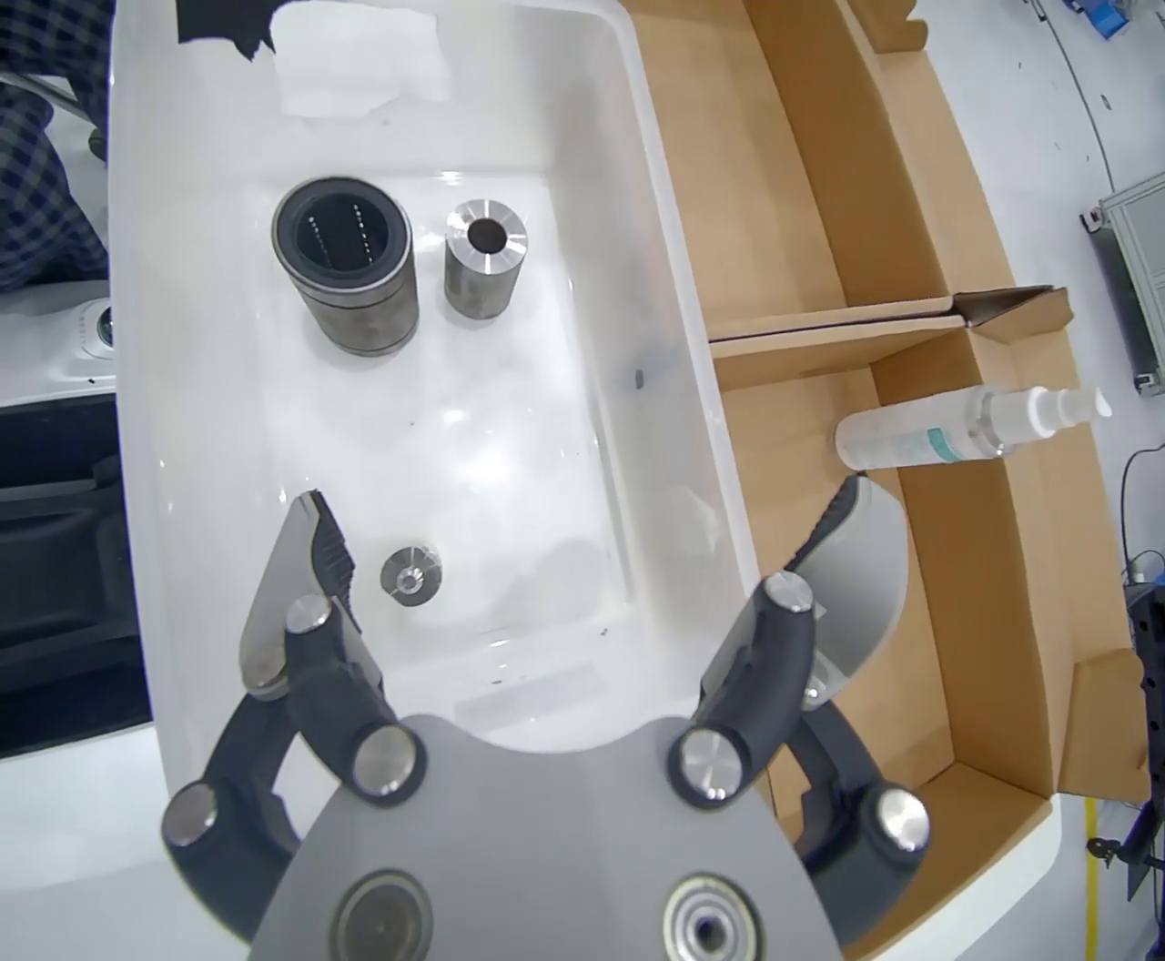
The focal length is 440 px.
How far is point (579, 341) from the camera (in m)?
0.26
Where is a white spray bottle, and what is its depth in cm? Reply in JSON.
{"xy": [937, 434], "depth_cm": 22.8}
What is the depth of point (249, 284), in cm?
22.2
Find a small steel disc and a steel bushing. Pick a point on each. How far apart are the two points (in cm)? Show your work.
Small steel disc: at (412, 573), depth ≈ 22.2 cm
Steel bushing: at (484, 246), depth ≈ 21.1 cm
Difference across the image ≈ 16.6 cm
Depth difference = 22.2 − 21.1 = 1.1 cm
Straight-line distance = √(difference across the image² + depth difference²) = √(16.6² + 1.1²) = 16.6 cm
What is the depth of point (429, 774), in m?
0.06
